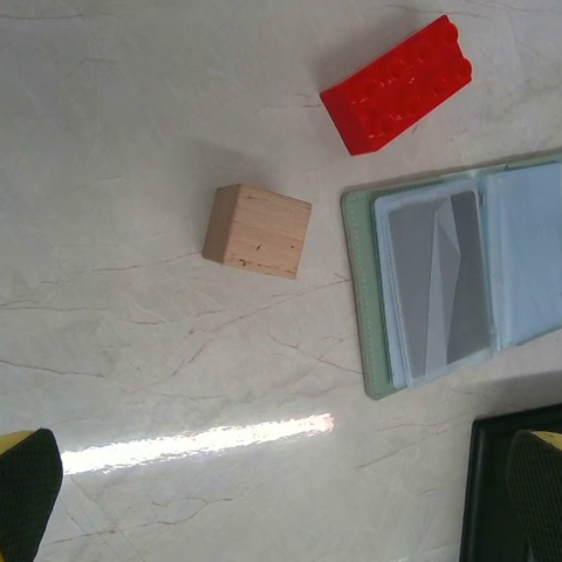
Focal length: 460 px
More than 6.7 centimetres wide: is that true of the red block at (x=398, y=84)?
No.
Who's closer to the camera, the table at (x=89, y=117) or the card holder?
The table.
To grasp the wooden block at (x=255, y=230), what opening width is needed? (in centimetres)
Approximately 3.9 centimetres.
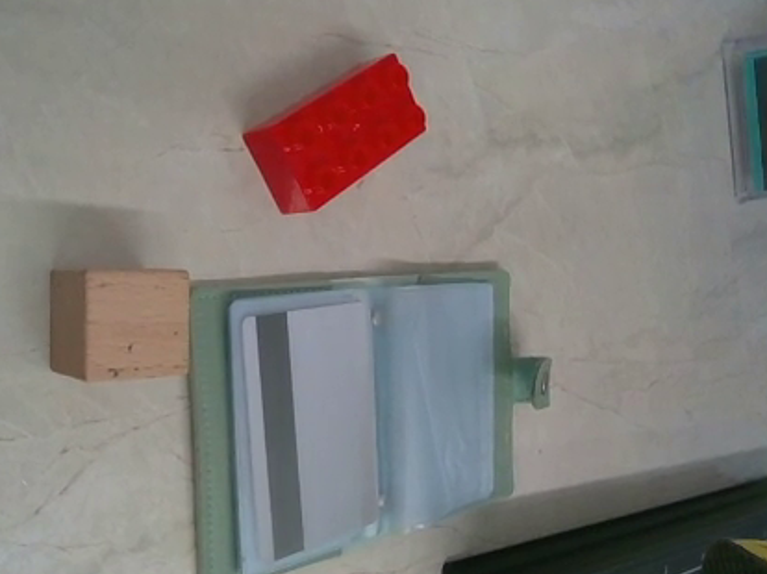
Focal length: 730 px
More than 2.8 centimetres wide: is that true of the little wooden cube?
Yes.
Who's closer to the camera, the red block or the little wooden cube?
The little wooden cube.
